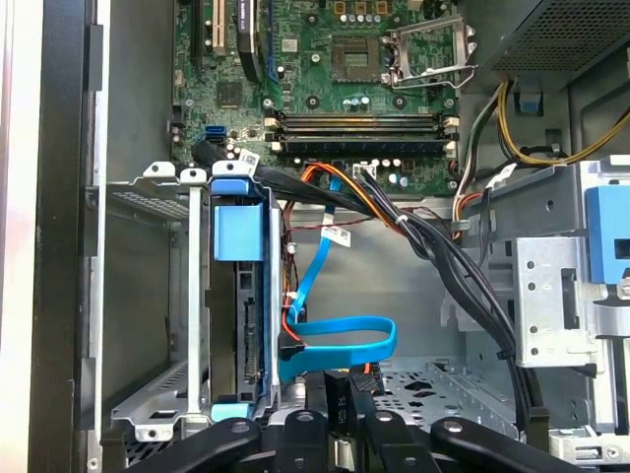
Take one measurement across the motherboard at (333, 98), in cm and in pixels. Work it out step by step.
True span: about 24.4 cm
Opposite edges: (173, 98), (456, 98)
Span in the image = 456 - 173 = 283 px
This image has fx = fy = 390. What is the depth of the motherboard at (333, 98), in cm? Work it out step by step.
Distance from the camera = focal length * true span / span in the image = 390 * 24.4 / 283 = 33.6 cm
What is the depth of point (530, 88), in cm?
34.1
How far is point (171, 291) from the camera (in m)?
0.334
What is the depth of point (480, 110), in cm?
34.7
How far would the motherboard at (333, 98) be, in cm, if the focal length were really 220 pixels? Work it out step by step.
Distance from the camera = focal length * true span / span in the image = 220 * 24.4 / 283 = 19.0 cm
